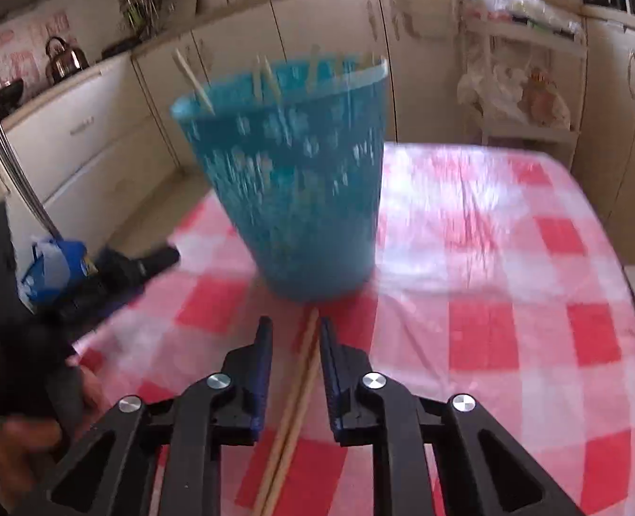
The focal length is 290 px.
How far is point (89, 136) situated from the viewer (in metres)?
0.85

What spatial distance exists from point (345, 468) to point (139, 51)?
1.56 m

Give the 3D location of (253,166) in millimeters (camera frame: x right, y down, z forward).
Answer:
(-31, -45, 134)

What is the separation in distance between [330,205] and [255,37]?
3.467ft

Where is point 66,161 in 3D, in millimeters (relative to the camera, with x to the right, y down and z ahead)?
(-969, -378, 767)

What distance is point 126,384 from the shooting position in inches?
7.28

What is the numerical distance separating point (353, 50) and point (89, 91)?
3.502ft

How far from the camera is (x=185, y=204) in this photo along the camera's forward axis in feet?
4.06

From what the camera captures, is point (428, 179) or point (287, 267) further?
point (428, 179)

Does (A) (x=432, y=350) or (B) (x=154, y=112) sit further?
(B) (x=154, y=112)

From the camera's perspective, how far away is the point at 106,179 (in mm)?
982

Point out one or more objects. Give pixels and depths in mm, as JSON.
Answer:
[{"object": "teal basket", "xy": [294, 174], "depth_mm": 138}, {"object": "tabletop", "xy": [507, 269], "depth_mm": 212}]

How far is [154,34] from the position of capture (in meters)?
1.10

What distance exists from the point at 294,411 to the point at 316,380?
0.083ft

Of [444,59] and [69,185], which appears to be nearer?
[444,59]

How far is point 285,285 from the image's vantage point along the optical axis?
21.9 cm

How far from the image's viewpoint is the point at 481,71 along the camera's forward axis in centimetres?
56.4

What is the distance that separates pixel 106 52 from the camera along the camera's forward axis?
96.9cm
